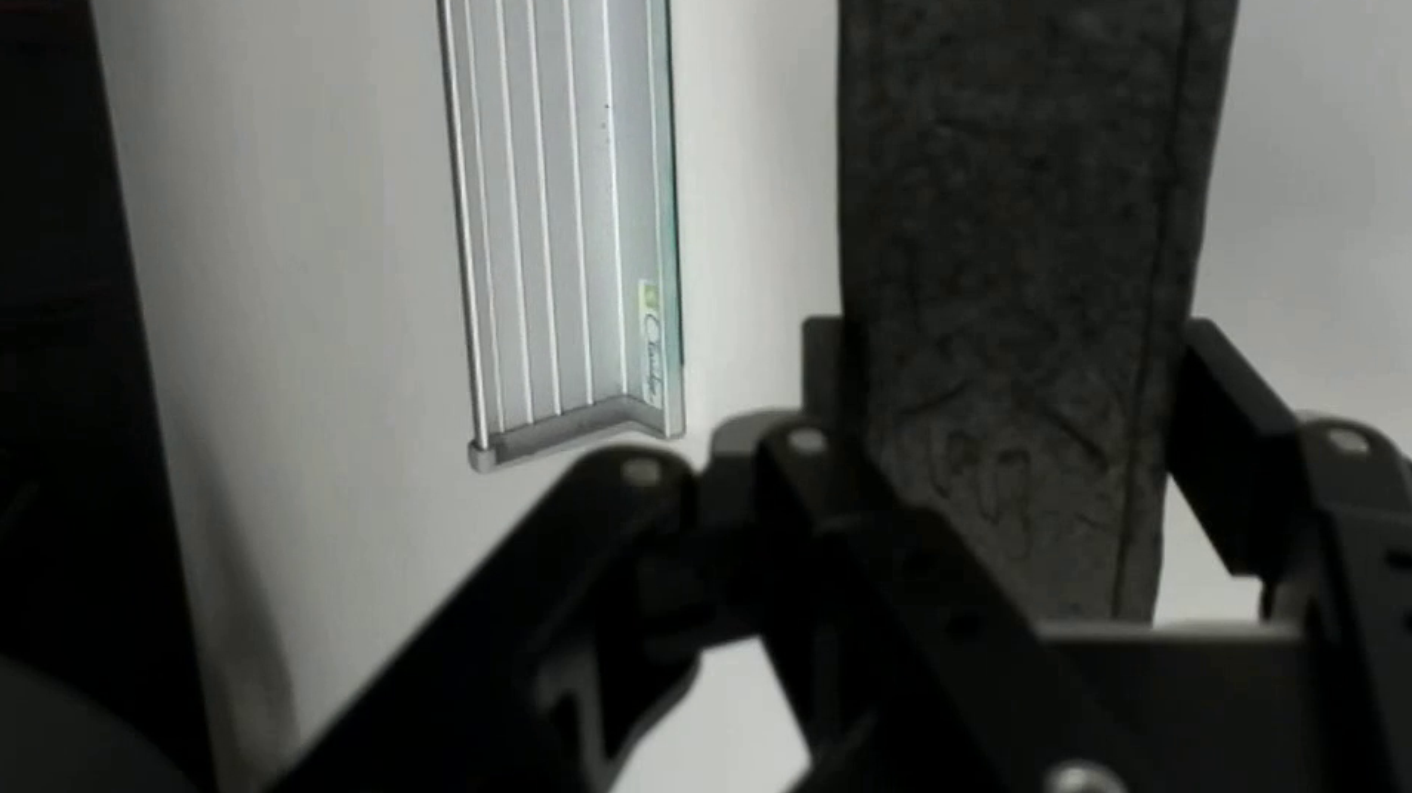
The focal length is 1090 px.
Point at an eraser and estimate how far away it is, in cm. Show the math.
Pixel: (1035, 144)
Opposite edges: (839, 240), (1196, 256)
Span in the image = √((1196 − 839)² + (256 − 240)²) = 357 px
Real span ≈ 4.7 cm
Distance from the camera = focal length × real span / span in the image = 1090 × 4.7 / 357 = 14.4 cm
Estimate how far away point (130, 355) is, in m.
1.206
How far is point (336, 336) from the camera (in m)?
0.700
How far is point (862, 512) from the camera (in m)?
0.106
